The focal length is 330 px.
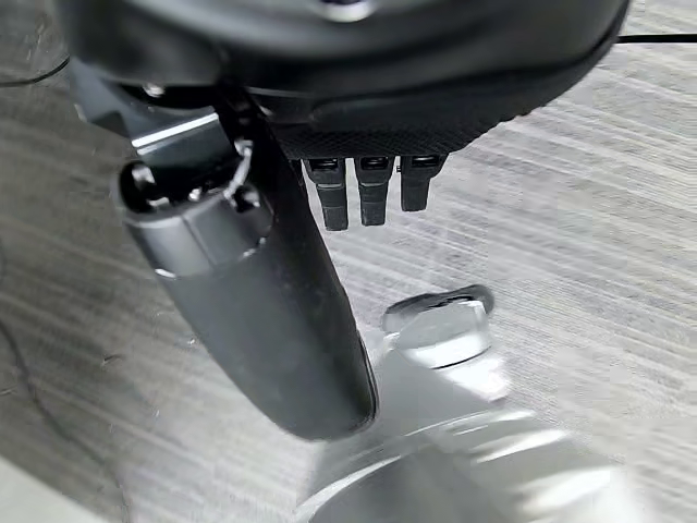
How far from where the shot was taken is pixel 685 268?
0.514m

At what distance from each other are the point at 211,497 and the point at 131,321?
1.304ft

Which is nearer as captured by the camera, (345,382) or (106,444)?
(345,382)

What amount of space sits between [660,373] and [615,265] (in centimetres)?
18.9

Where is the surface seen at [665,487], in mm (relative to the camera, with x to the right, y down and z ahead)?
(528, 358, 527)

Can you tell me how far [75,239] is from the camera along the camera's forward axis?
697 millimetres

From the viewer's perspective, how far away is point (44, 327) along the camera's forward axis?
2.365 ft

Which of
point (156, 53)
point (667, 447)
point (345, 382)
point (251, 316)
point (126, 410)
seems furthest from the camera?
point (126, 410)

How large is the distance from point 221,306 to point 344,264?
538 mm

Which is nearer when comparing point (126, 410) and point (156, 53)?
point (156, 53)

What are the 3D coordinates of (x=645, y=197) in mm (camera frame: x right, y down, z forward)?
(476, -118, 521)

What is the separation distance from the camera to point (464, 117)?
6.3 centimetres

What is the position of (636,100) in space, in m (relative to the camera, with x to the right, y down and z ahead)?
(0.465, -0.275, 0.521)

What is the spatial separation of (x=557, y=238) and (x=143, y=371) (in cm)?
82.9

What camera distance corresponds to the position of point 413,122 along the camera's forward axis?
0.064 m

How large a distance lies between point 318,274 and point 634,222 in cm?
65.4

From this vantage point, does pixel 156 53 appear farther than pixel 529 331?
No

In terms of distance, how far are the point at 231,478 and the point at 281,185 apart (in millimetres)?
772

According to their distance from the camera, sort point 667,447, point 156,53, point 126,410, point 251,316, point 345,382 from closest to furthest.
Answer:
point 156,53 → point 251,316 → point 345,382 → point 667,447 → point 126,410

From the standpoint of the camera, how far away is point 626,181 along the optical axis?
52.5 cm

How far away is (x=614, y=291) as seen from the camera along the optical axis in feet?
1.746

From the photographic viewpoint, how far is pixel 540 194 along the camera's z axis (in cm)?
54.4

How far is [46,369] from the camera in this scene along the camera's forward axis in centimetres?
72.4
